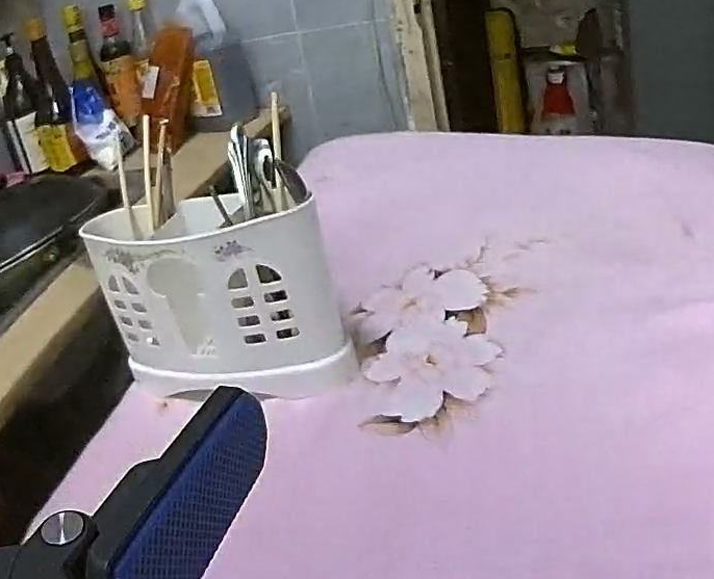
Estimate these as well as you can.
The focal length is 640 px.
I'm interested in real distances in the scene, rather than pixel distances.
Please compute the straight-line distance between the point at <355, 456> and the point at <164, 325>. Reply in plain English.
Around 15.8 cm, point to point.
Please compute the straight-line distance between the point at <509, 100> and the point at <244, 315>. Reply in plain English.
Around 165.8 cm, point to point.
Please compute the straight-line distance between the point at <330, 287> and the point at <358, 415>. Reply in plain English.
Around 8.5 cm, point to point.
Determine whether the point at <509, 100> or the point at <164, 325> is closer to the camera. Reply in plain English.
Should be the point at <164, 325>.
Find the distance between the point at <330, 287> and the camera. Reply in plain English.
I'd estimate 42.3 cm.
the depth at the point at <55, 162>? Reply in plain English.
I'd say 97.9 cm.
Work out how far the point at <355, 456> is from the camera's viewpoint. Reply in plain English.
Close to 37.5 cm.
